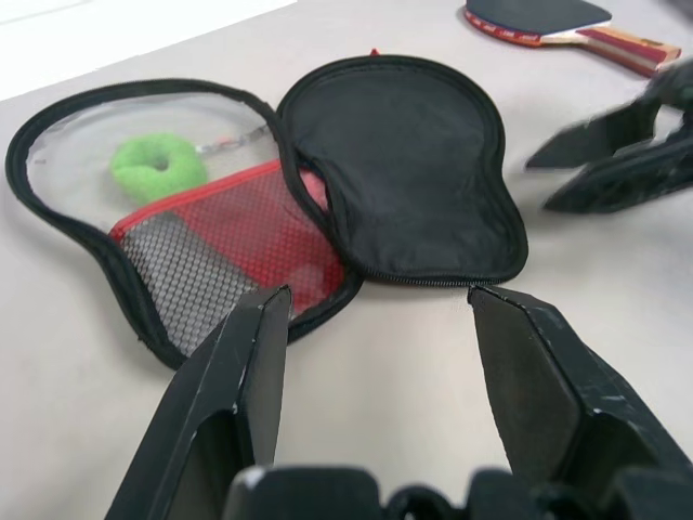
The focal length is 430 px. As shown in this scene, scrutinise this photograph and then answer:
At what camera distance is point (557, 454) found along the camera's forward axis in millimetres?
65

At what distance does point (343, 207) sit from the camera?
252 mm

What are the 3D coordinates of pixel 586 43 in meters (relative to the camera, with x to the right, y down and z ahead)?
(0.248, -0.226, 0.439)

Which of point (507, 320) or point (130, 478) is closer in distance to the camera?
point (130, 478)

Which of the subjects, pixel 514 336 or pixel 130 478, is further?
pixel 514 336

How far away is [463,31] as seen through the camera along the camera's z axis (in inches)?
18.47

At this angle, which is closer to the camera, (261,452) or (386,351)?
(261,452)

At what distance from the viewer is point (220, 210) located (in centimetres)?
24.9

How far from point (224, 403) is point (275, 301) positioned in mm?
31

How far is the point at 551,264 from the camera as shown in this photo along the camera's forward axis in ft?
0.79

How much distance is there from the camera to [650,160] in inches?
8.09

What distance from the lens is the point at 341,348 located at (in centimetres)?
20.9

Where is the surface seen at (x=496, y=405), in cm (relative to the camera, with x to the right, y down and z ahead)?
(3.1, 3.0, 8.9)

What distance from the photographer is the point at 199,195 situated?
253 millimetres

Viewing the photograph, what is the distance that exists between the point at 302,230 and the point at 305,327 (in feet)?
0.21

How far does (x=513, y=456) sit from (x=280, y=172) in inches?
9.10

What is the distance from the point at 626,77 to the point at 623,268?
0.26 meters

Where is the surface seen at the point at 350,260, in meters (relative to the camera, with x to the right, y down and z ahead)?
(0.002, -0.001, 0.230)

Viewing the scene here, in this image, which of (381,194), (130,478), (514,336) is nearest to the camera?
(130,478)

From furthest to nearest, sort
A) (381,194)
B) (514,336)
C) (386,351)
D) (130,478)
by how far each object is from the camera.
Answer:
(381,194), (386,351), (514,336), (130,478)

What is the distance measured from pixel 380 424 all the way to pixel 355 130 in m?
0.22

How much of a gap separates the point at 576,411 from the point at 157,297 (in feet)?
0.62

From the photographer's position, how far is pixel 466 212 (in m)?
0.26
